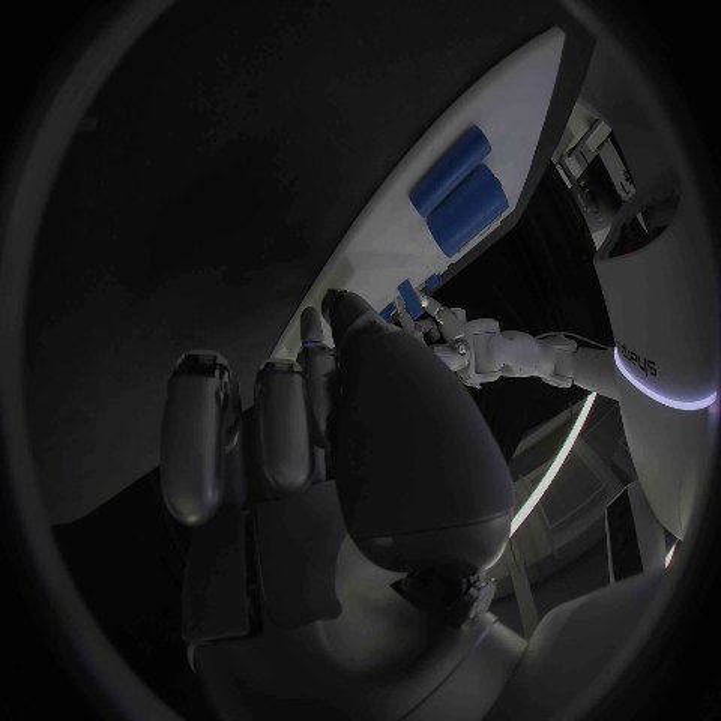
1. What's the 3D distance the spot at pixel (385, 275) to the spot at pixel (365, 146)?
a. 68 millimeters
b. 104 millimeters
b. 104 millimeters
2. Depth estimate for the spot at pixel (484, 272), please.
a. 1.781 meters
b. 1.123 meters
b. 1.123 meters
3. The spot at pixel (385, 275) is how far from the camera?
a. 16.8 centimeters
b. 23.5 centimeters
a. 16.8 centimeters
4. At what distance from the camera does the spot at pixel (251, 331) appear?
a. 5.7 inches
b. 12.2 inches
a. 5.7 inches
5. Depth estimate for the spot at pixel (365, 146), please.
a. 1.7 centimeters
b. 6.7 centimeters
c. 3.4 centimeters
b. 6.7 centimeters
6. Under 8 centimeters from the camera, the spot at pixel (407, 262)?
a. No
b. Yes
a. No
